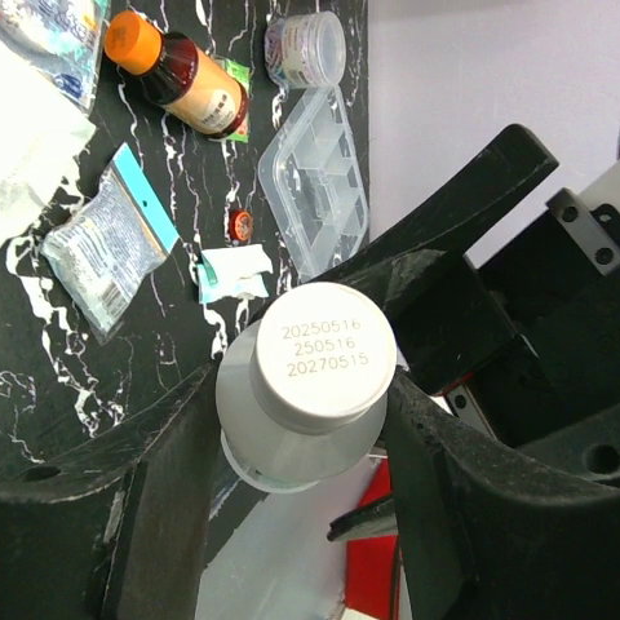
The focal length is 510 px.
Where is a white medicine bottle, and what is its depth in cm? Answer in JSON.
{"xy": [318, 375], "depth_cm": 9.6}
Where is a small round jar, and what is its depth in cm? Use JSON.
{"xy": [306, 44], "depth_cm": 42.2}
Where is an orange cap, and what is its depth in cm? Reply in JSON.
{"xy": [133, 43], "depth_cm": 27.6}
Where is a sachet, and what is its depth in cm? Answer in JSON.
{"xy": [113, 247], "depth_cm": 30.6}
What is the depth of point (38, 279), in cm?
27.9
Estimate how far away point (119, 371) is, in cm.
34.4
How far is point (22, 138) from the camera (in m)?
0.243
